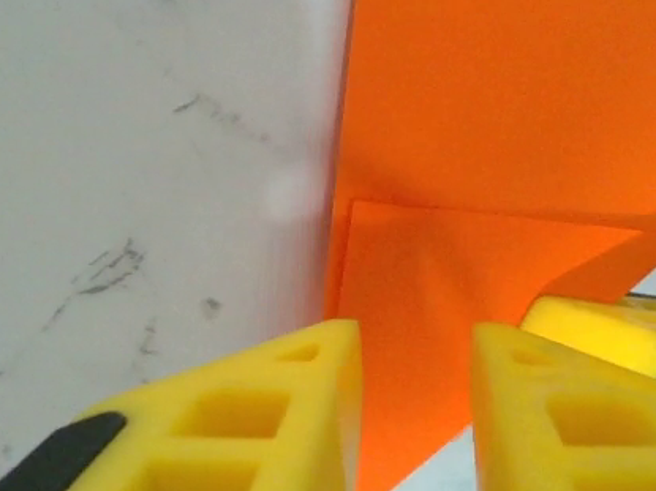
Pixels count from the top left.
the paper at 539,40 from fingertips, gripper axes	right by 32mm; up by 19mm; forward by 94mm
